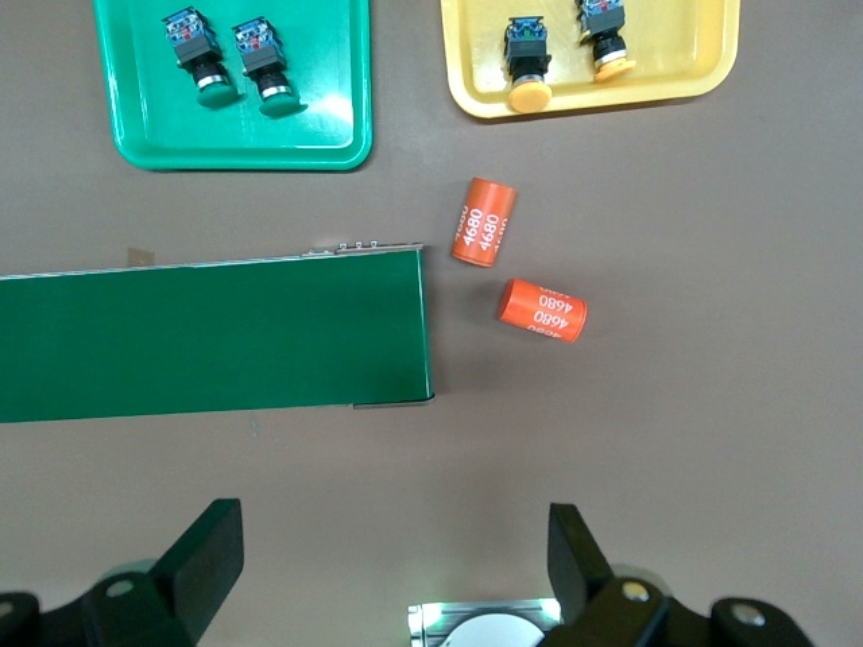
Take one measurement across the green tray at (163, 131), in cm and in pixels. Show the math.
True span ~ 25.4 cm
Opposite edges: (105, 85), (370, 85)
Apparent span = 370 - 105 = 265 px
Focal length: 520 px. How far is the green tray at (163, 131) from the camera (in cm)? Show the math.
Distance = focal length * true span / apparent span = 520 * 25.4 / 265 = 49.8 cm
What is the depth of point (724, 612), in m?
0.097
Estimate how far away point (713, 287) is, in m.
0.557
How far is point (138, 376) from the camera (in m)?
0.518
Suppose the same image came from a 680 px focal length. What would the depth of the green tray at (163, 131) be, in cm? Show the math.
Distance = focal length * true span / apparent span = 680 * 25.4 / 265 = 65.2 cm
